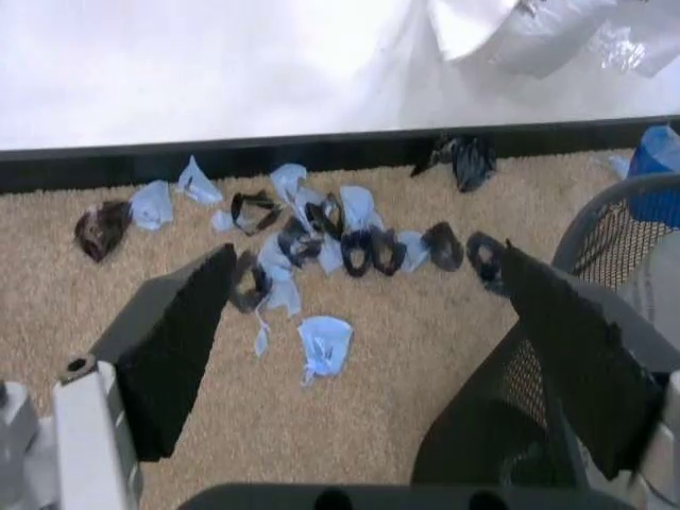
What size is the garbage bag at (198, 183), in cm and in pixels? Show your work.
Actual size ~ 3.5 cm
Opposite edges: (186, 194), (206, 178)
Apparent size = sqrt((206 - 186)**2 + (194 - 178)**2) = 26 px
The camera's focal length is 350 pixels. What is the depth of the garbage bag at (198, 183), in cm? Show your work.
Distance from the camera = focal length * actual size / apparent size = 350 * 3.5 / 26 = 47.1 cm
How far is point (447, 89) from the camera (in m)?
0.469
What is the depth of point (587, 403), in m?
0.085
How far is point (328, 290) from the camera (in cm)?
43.9
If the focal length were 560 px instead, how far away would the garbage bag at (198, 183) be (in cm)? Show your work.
Distance from the camera = focal length * actual size / apparent size = 560 * 3.5 / 26 = 75.4 cm
